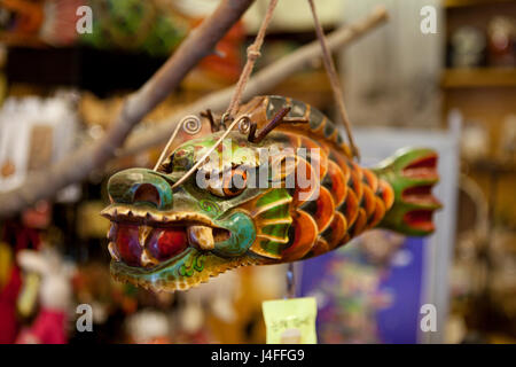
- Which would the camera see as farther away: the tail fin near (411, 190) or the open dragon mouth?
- The tail fin
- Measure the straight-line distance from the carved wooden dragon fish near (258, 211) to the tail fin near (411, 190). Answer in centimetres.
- 25 cm
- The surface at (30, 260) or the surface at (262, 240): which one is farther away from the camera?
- The surface at (30, 260)
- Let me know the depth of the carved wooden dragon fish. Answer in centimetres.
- 69 cm
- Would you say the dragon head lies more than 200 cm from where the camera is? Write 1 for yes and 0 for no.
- 0
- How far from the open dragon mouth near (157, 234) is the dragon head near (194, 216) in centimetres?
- 3 cm
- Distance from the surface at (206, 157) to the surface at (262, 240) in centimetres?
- 8 cm
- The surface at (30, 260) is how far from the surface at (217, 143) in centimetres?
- 72 cm
